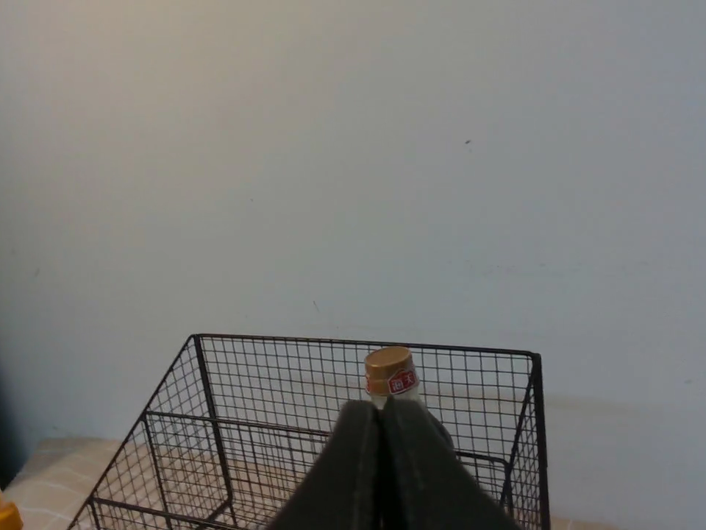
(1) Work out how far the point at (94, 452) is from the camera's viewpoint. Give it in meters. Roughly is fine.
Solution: Approximately 1.08 m
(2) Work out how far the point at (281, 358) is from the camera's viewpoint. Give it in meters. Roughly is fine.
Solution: Approximately 0.84 m
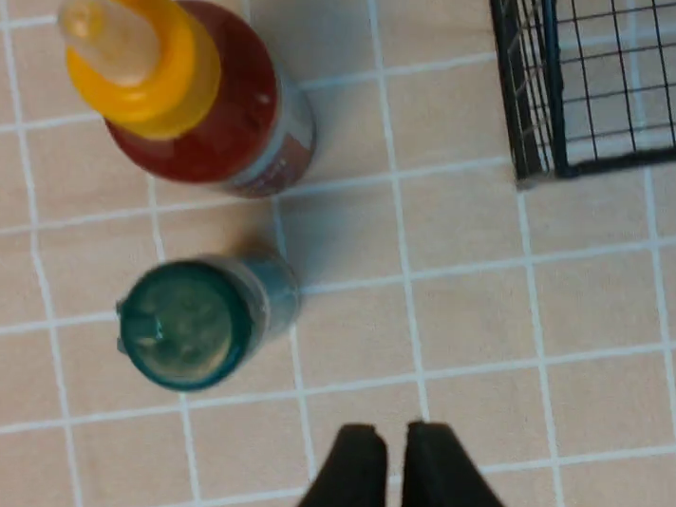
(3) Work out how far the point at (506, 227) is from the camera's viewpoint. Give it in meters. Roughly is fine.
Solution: Approximately 0.33 m
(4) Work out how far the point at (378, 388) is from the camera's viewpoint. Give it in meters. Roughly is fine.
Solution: Approximately 0.33 m
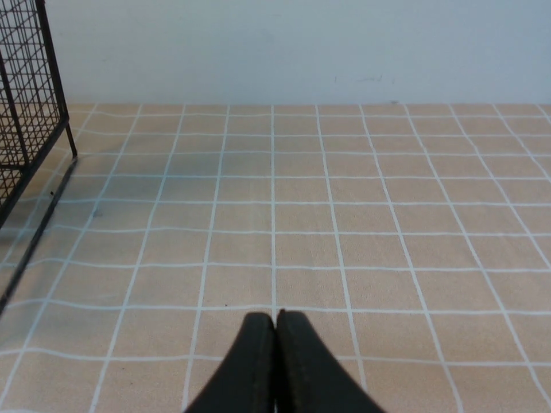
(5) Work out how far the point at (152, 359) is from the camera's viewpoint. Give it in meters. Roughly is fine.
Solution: Approximately 0.32 m
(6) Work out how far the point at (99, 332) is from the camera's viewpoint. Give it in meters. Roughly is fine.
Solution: Approximately 0.34 m
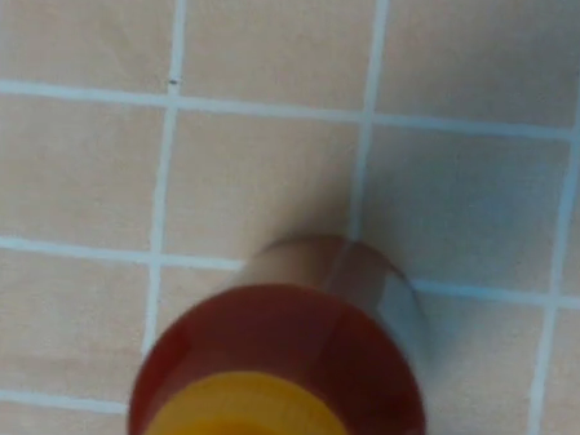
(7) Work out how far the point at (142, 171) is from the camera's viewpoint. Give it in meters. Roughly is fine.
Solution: Approximately 0.28 m
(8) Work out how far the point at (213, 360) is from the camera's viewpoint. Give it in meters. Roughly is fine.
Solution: Approximately 0.18 m
